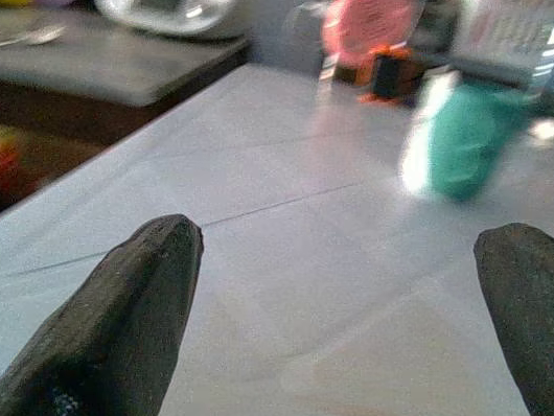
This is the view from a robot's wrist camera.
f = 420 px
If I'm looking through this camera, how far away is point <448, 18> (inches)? 31.1 inches.
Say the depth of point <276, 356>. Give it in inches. 7.0 inches.
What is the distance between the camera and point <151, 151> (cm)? 35.3 centimeters.
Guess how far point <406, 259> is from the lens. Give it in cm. 26.2 centimeters.
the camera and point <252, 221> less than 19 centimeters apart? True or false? False.
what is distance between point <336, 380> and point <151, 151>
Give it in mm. 252 millimeters.
